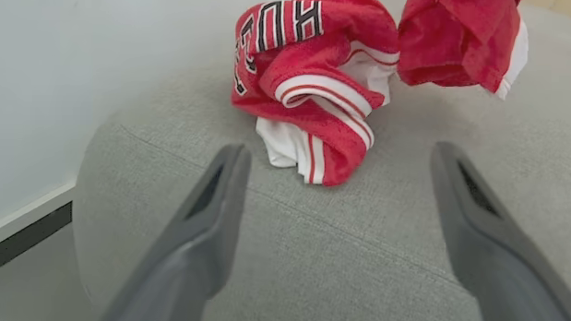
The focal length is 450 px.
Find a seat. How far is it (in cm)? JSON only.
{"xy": [382, 296], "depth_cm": 33.1}
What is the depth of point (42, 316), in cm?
58.0
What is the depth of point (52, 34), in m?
0.591
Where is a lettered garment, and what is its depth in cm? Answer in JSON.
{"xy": [309, 75], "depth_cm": 36.1}
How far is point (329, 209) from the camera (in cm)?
35.9
